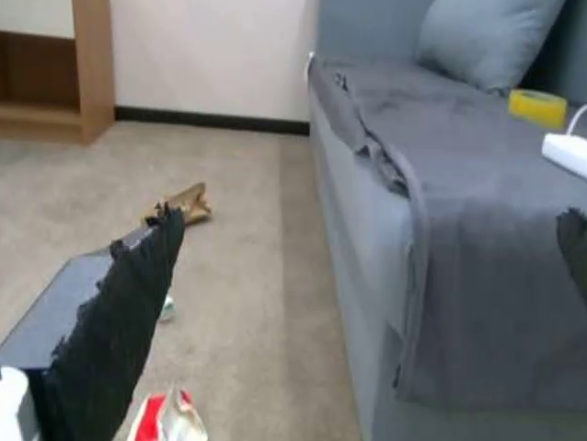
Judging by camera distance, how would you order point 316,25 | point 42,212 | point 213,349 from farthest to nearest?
point 316,25, point 42,212, point 213,349

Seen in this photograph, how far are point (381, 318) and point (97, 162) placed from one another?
4.094 ft

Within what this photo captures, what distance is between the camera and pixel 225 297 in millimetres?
936

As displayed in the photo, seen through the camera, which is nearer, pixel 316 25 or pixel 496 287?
pixel 496 287

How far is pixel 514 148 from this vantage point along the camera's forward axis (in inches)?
27.12

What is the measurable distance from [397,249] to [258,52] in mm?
1555

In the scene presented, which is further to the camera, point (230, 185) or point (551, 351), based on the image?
point (230, 185)

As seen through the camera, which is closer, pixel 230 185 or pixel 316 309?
pixel 316 309

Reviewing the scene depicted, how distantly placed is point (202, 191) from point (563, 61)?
101.9cm

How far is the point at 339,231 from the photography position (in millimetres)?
825

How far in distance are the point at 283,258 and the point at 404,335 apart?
632mm

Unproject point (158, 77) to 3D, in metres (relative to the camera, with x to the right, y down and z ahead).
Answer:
(-0.556, -0.446, 1.926)

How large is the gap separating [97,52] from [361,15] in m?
1.002

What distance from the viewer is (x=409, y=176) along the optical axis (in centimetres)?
52.0

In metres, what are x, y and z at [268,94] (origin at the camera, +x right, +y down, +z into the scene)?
(-0.104, -0.408, 1.958)

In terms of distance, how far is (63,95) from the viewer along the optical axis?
1871mm

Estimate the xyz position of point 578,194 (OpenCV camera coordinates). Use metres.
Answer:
(0.360, -0.025, 0.536)

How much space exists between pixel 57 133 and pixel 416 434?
59.30 inches

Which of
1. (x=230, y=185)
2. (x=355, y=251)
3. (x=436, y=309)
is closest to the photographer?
(x=436, y=309)

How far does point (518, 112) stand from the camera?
922 millimetres

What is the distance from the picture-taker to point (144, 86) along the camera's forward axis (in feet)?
6.342

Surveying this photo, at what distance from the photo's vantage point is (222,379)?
74.7 centimetres

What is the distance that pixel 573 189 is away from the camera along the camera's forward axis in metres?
0.553
